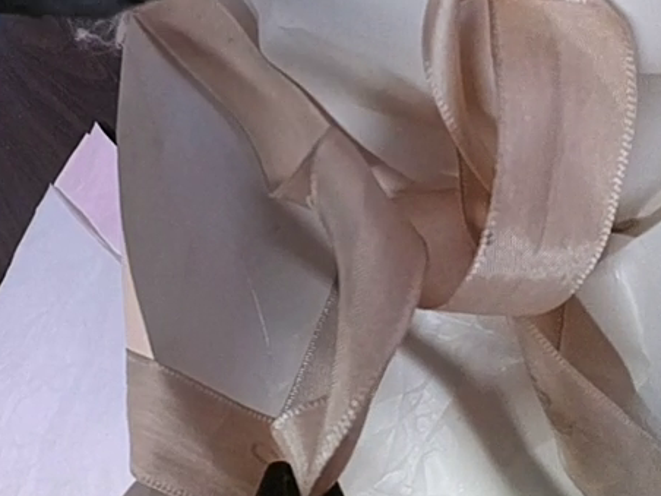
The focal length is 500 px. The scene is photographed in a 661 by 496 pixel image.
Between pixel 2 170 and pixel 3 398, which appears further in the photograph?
pixel 2 170

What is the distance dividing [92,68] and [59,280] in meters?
0.141

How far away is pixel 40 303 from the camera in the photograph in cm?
26.8

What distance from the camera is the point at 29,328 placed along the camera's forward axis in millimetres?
269

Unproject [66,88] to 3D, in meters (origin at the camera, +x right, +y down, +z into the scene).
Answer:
(-0.181, -0.109, 0.296)

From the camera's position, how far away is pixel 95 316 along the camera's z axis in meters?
0.245

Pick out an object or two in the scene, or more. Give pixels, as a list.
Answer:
- creased paper [209, 259]
- ribbon [519, 132]

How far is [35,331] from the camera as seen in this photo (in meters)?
0.267

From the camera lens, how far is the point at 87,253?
0.839ft

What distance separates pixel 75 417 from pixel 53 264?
93 millimetres

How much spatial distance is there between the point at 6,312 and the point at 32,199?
79mm

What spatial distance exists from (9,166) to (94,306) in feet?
0.529

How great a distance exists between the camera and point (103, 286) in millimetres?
246

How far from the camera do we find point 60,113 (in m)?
0.294

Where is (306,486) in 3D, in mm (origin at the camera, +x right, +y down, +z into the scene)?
(-4, 42, 81)

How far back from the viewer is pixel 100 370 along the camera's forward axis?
23.9 cm
